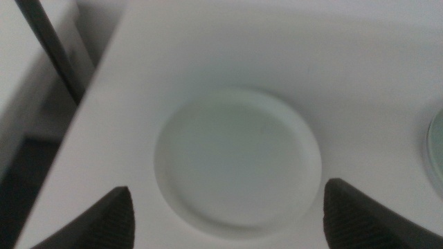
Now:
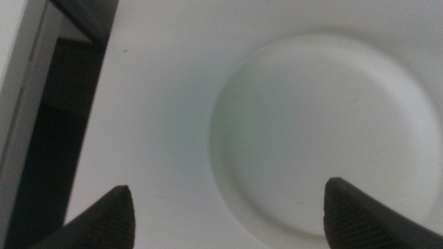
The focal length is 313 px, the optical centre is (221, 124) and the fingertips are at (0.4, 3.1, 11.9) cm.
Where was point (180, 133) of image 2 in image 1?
[135, 156]
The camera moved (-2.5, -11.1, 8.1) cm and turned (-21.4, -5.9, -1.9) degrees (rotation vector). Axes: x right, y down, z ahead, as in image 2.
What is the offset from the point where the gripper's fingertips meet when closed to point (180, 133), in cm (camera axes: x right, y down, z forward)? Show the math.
In image 1: (135, 156)
Lens distortion: small
Corrected for the turn = (135, 156) rotated by (21.4, 5.9, 1.9) degrees = (168, 35)
Parallax in y = 35 - 133 = -98 px
Pixels from centre = 35 - 124 = -89 px
Depth = (focal length * move down - pixels from centre * move ahead) / parallax = (313 * (-11.1) - (-89) * 8.1) / (-98) = (-3474.3 - (-720.9)) / (-98) = -2753.4 / (-98) = 28.1 cm
Right of the camera = (x - centre x) * depth / focal length = (180 - 221) * 28.1 / 313 = -3.7 cm
Down from the camera = (y - centre y) * depth / focal length = (133 - 124) * 28.1 / 313 = 0.8 cm
From the fingertips = (right, down, depth) - fingertips = (-3.7, 0.8, 28.1) - (0.4, 3.1, 11.9) = (-4.1, -2.3, 16.2) cm
Between the fingers? no
